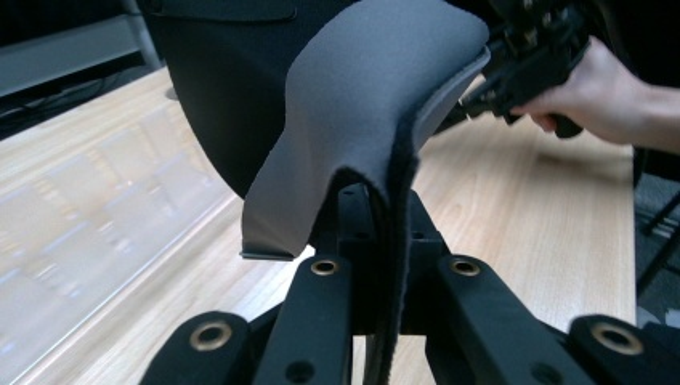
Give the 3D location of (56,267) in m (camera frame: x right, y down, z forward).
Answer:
(-0.166, 0.043, 0.202)

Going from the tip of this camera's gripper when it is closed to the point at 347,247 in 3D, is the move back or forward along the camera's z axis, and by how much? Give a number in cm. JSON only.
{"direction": "back", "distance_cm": 3.2}

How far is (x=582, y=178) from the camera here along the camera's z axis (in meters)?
0.338

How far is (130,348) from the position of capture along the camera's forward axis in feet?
0.725

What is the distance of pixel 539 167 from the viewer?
349mm

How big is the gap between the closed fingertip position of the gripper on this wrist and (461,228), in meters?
0.201

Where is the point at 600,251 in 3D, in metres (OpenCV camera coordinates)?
(0.208, 0.046, 0.275)

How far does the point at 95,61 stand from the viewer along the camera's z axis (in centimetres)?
151.9

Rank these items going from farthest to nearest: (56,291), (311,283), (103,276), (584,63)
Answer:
(584,63) → (103,276) → (56,291) → (311,283)

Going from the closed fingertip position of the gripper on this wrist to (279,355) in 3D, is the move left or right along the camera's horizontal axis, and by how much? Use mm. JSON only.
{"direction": "left", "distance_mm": 18}

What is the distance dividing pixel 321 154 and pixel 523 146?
0.355 metres

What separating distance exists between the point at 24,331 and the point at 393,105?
0.250 m

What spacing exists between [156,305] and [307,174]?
0.207 metres

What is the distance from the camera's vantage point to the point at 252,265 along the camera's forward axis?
0.266 meters

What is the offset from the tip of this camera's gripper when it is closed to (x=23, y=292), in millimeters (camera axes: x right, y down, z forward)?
(-185, 48, 78)

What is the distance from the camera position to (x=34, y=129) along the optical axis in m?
0.397

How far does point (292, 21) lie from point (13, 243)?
9.86 inches

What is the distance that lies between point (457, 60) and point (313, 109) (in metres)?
0.034

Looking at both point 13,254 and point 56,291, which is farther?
point 13,254

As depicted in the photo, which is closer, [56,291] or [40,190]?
[56,291]

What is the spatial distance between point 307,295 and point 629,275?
29.9cm

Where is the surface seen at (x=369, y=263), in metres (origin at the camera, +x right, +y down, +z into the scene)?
(0.007, 0.017, 0.081)

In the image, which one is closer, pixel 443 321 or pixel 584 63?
pixel 443 321

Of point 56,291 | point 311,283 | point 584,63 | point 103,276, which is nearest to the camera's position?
point 311,283

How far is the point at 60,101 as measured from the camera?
4.620ft

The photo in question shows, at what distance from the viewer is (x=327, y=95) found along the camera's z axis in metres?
0.079

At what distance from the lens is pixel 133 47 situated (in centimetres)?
162.4
